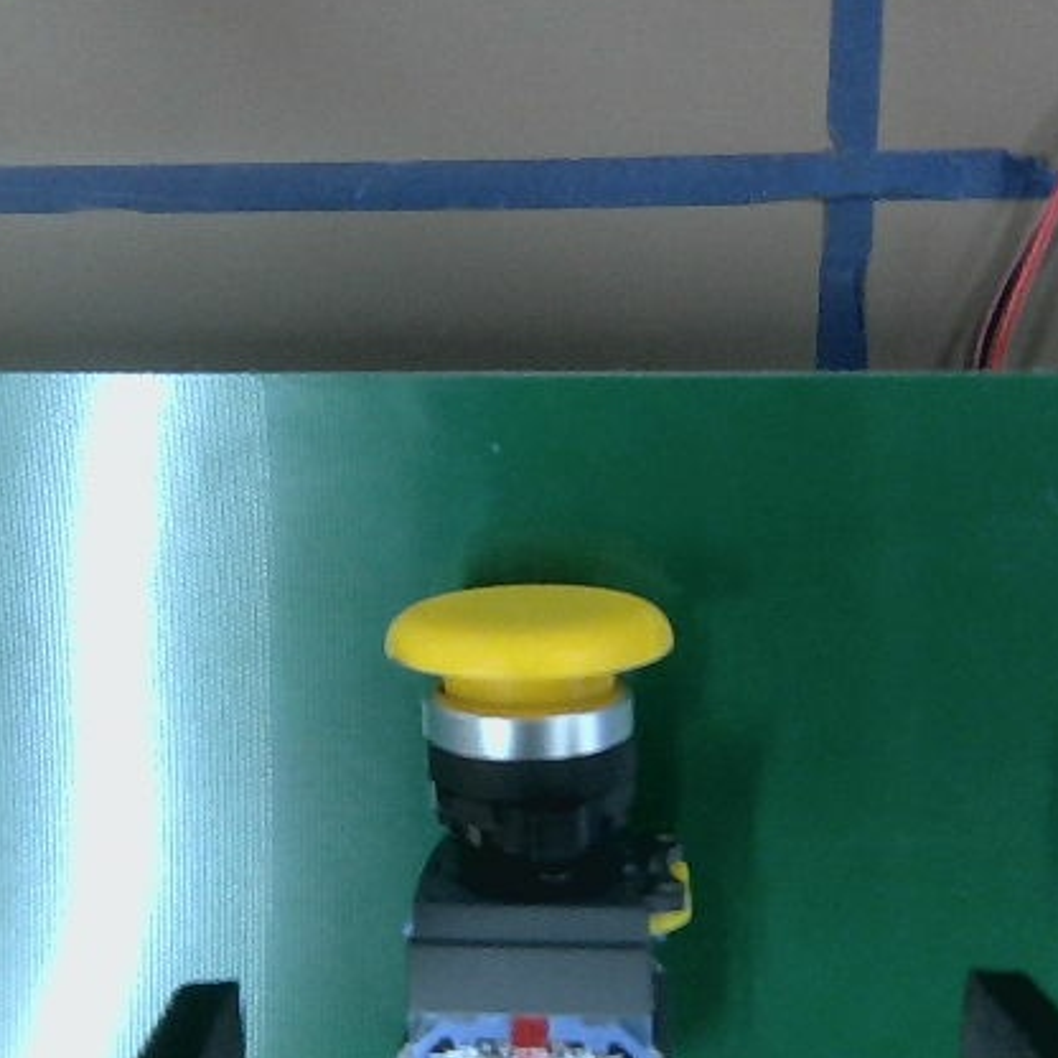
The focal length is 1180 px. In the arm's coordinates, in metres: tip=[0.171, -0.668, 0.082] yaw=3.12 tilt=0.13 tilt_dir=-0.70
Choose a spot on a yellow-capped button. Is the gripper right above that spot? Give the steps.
Yellow-capped button: at (517, 652)
Spot straight below the gripper: (596, 999)
Gap right in the picture ~ -0.010 m
Gap up in the picture ~ 0.048 m
Picture right, in the arm's axes = (cos(yaw), sin(yaw)) = (cos(3.12), sin(3.12)) = (-1.000, 0.022)
Picture up, in the arm's axes = (-sin(yaw), cos(yaw)) = (-0.022, -1.000)
Move = gap right * picture right + gap up * picture up = -0.010 * (-1.000, 0.022) + 0.048 * (-0.022, -1.000) = (0.009, -0.048) m
Target = tip + move = (0.171, -0.668) + (0.009, -0.048) = (0.180, -0.716) m
Distance to move = sqrt(0.009**2 + (-0.048)**2) = 0.049 m
Lined up (within 0.02 m)? 0.049 >= 0.02, so no
